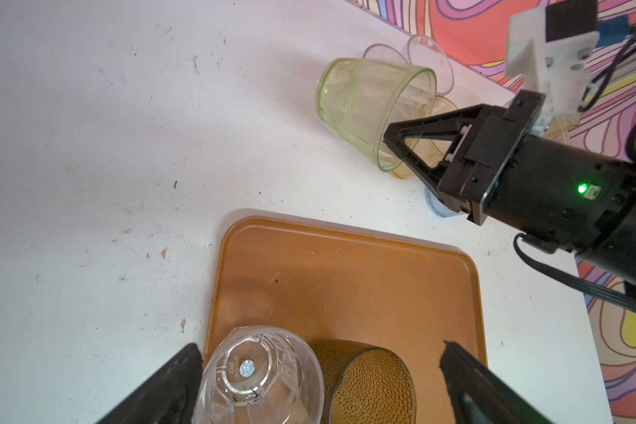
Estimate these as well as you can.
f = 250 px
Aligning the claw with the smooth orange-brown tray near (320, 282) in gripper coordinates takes 2 mm to the right and 102 mm down.
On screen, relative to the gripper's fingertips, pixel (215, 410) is lower.
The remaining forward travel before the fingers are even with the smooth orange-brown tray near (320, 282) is 163 mm.
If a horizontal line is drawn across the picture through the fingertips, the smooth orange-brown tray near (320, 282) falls above it.
